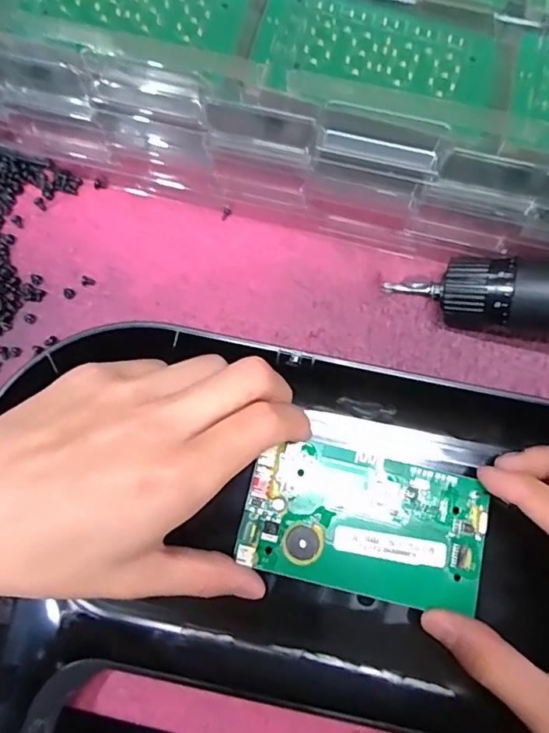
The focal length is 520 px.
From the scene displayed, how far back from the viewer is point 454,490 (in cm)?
23.9

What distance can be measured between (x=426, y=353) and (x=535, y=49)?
145 millimetres

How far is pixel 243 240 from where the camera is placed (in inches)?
10.91

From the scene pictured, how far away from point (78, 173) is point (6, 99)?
0.05m

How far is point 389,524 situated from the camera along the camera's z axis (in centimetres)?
23.4

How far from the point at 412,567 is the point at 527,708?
0.06m

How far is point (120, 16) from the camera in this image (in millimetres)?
237

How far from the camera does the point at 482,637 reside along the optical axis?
0.696ft

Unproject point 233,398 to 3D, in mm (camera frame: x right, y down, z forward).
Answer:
(-16, 12, 205)

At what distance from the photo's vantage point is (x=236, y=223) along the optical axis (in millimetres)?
279

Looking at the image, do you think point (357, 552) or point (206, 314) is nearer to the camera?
point (357, 552)

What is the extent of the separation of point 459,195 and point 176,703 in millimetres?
262

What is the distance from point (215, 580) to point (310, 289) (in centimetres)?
14.6

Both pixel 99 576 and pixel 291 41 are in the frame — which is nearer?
pixel 99 576

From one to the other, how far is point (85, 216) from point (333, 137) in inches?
5.42

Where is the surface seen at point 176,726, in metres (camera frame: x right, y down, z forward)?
(-0.043, 0.158, 0.230)

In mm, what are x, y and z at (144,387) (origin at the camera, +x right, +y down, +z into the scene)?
(-51, 8, 204)

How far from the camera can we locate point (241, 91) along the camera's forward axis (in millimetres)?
227

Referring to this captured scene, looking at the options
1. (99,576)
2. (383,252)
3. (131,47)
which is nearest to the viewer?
(99,576)

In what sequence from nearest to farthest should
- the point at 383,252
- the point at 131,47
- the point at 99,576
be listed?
1. the point at 99,576
2. the point at 131,47
3. the point at 383,252

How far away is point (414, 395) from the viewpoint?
26.3 cm

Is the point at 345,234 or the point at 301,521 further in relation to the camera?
the point at 345,234

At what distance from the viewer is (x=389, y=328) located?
267 mm
